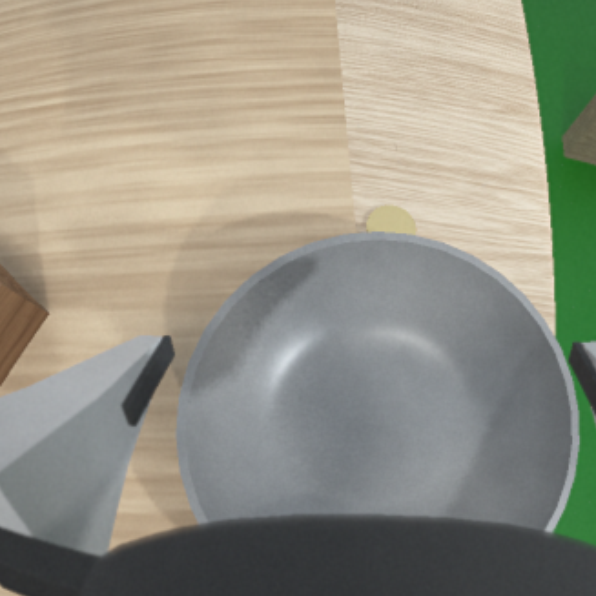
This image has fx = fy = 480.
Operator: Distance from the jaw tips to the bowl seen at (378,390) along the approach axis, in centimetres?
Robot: roughly 5.1 centimetres
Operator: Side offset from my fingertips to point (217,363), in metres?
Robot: 0.049 metres to the left
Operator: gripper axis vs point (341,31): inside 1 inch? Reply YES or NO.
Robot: NO
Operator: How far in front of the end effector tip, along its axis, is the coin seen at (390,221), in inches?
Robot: roughly 4.1 inches
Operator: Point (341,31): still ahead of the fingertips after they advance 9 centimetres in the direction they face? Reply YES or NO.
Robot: YES
